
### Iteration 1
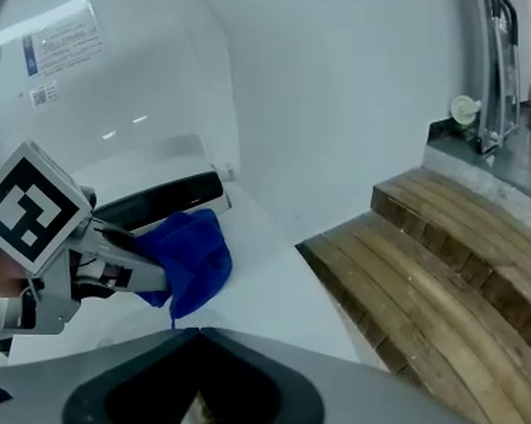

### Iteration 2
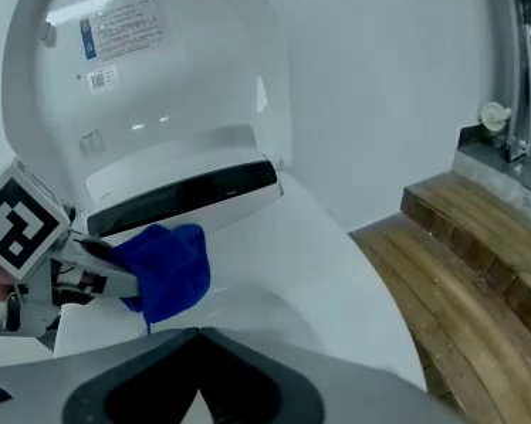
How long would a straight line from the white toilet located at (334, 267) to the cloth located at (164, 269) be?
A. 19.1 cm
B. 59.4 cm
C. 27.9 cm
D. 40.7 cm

A

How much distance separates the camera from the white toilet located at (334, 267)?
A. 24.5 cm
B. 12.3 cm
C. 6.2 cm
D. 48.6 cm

A

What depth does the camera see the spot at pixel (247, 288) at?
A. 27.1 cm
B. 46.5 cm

A

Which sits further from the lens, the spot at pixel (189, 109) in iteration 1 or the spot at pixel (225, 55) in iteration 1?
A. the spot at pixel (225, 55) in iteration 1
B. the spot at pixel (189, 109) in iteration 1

B

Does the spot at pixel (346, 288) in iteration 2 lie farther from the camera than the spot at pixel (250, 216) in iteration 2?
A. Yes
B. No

B

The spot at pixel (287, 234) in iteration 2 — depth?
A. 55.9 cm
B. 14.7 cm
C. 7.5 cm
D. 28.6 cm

D

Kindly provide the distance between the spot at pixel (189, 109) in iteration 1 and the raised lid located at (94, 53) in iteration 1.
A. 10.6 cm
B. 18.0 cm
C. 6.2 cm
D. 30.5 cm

B

